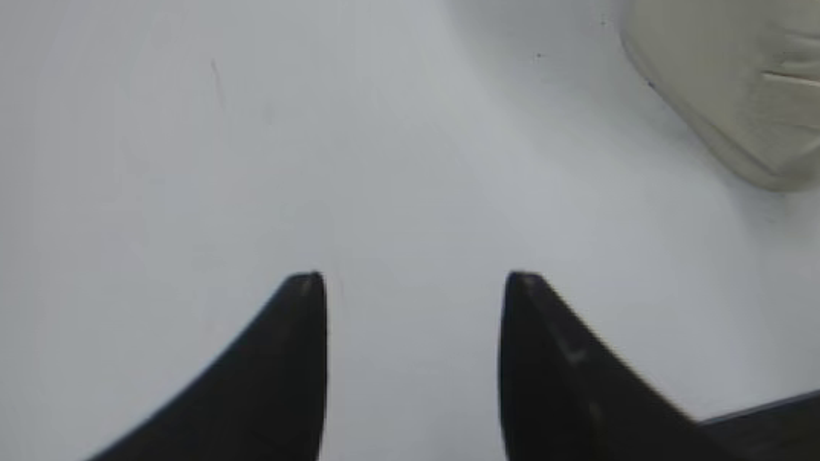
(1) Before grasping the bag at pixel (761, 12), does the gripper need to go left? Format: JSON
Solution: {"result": false}
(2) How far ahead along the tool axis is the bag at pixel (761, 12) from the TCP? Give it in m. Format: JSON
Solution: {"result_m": 0.221}
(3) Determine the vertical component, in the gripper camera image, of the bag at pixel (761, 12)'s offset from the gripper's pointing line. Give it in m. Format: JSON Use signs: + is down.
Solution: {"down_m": -0.004}
